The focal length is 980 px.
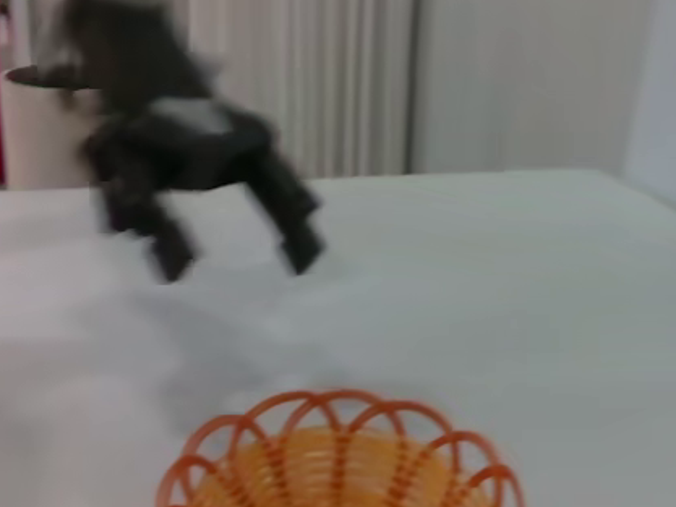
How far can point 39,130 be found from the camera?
2.246 meters

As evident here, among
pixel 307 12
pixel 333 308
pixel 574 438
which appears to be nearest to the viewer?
pixel 574 438

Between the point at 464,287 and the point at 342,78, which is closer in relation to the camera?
the point at 464,287

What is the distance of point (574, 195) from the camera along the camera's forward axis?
82.9 centimetres

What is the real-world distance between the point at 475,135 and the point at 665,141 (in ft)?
1.482

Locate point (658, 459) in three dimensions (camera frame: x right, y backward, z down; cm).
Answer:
(14.7, -44.1, 9.4)

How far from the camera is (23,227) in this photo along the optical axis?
0.716 m

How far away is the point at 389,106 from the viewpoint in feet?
4.881

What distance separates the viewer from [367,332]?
22.10 inches

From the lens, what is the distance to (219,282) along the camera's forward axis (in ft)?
2.059

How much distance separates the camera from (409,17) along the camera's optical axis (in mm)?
1433

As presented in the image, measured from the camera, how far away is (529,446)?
1.474ft

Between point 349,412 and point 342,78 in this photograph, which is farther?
point 342,78

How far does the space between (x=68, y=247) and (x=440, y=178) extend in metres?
0.333

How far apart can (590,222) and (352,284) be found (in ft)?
0.766

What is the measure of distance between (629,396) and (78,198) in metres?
0.468

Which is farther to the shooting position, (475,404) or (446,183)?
(446,183)

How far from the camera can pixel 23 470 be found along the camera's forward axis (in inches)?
16.92

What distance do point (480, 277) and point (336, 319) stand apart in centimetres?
12.0

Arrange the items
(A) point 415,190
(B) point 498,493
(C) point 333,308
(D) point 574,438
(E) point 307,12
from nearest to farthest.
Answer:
(B) point 498,493 → (D) point 574,438 → (C) point 333,308 → (A) point 415,190 → (E) point 307,12

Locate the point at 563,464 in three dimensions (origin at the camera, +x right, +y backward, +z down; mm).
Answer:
(101, -436, 95)

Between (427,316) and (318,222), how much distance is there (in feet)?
0.597

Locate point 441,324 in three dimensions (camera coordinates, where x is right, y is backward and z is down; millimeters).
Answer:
(61, -573, 42)
